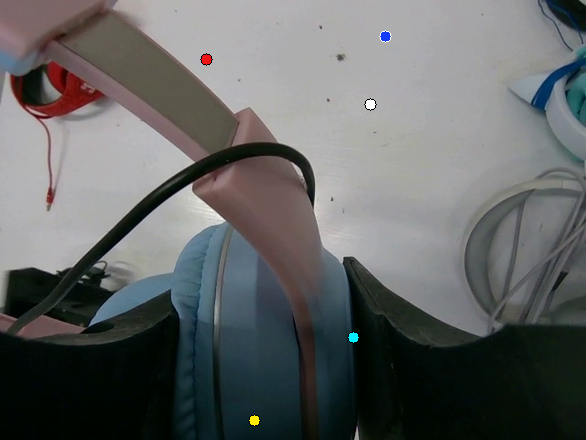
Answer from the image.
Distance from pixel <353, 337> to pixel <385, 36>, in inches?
Close to 17 inches.

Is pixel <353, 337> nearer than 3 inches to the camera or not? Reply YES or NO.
NO

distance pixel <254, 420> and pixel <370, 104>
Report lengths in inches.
I get 17 inches.

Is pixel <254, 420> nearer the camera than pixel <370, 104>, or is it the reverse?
Pixel <254, 420> is in front.

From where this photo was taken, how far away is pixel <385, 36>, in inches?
18 inches or so.

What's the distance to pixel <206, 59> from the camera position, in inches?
Maybe 20 inches.

